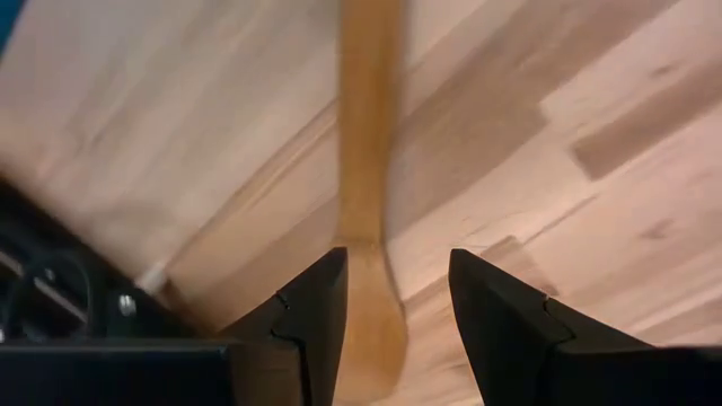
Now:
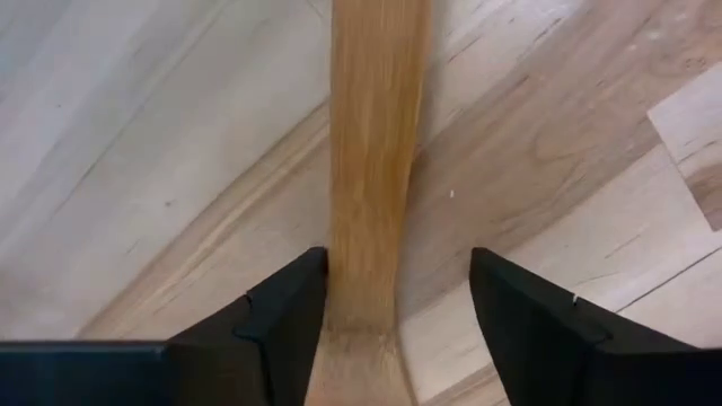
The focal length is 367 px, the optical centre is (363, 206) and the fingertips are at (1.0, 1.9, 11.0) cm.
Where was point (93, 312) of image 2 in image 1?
[193, 231]
